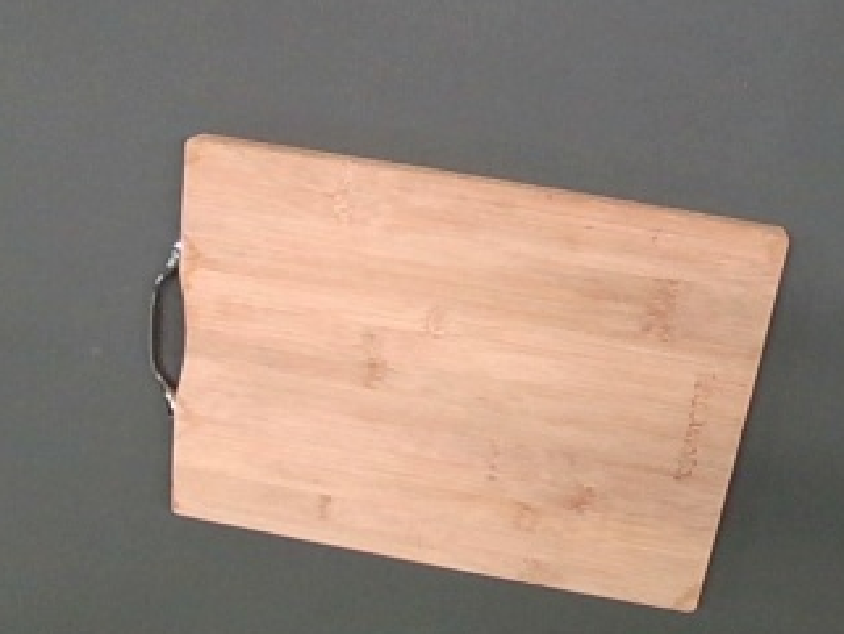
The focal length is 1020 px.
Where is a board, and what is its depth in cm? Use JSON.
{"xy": [469, 366], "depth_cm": 58.0}
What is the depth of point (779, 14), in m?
0.513
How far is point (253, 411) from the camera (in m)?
0.608
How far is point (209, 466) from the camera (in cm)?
62.5
